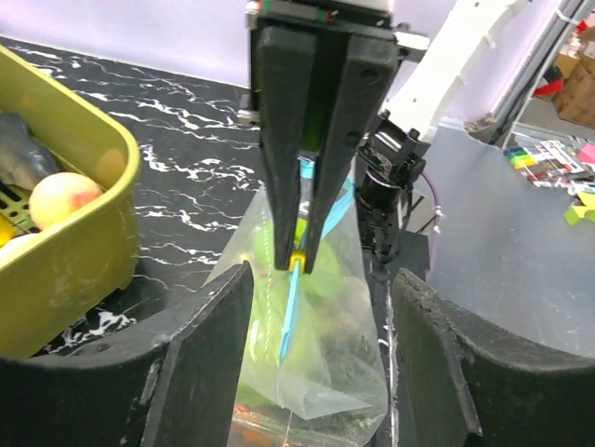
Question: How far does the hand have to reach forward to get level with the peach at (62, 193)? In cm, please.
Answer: 20.7 cm

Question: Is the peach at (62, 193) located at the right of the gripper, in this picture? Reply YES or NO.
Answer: NO

